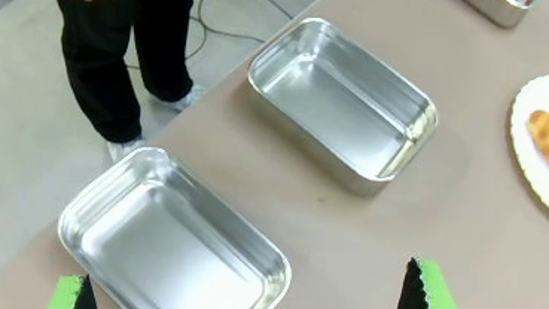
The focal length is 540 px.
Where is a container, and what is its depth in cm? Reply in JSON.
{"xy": [342, 103], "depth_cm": 58.8}
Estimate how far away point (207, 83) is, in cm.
166.5
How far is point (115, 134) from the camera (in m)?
1.44
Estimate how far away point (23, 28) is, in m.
1.75
